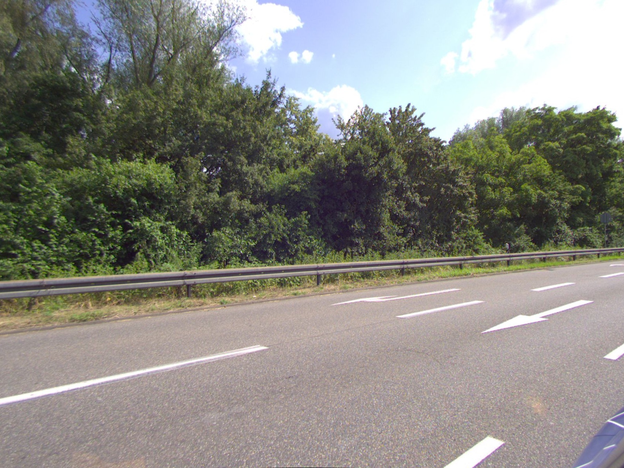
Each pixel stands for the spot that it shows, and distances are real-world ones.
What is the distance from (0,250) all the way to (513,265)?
19.6 m

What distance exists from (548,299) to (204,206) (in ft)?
36.4

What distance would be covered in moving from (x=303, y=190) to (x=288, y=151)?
696 cm

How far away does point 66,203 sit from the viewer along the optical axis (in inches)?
545

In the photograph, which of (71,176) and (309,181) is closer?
(71,176)

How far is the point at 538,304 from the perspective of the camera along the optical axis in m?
8.51

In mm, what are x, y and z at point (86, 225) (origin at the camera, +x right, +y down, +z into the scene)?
(-6565, -248, 11242)

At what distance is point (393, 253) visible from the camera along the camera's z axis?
18.4m

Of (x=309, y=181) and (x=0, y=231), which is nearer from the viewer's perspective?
(x=0, y=231)

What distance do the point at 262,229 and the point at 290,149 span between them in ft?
31.4

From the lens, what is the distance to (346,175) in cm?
1660

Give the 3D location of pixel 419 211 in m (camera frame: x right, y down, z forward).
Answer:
(5.77, -1.14, 20.82)

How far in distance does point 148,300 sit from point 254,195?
29.9ft

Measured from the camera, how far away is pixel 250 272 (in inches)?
394

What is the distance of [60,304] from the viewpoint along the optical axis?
309 inches

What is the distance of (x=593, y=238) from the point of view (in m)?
31.5

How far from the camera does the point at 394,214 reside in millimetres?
20446

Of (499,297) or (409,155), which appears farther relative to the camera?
(409,155)

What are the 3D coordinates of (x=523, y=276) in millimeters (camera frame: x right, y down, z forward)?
(8205, 1594, 15129)

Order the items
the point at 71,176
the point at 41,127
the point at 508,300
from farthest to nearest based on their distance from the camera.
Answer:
the point at 41,127
the point at 71,176
the point at 508,300

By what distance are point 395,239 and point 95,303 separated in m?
14.8

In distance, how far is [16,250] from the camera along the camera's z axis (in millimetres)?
9846

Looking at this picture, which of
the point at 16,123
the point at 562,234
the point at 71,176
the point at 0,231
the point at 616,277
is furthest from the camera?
the point at 562,234
